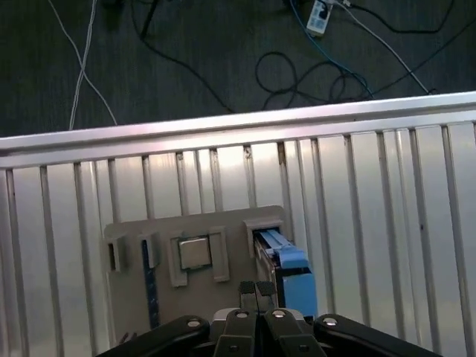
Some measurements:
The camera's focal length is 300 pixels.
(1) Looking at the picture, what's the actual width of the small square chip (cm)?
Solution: 3.2
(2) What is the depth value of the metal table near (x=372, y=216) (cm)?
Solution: 35.0
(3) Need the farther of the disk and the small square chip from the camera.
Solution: small square chip
